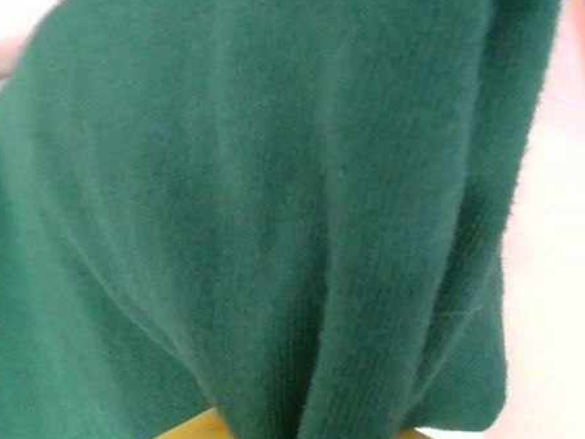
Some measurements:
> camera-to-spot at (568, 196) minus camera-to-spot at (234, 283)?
0.194 m
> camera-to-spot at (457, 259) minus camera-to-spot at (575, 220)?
-0.200 m
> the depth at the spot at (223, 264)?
0.076 m
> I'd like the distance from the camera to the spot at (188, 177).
0.081 m
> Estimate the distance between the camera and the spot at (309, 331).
0.065 m
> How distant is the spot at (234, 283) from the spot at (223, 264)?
0.004 m
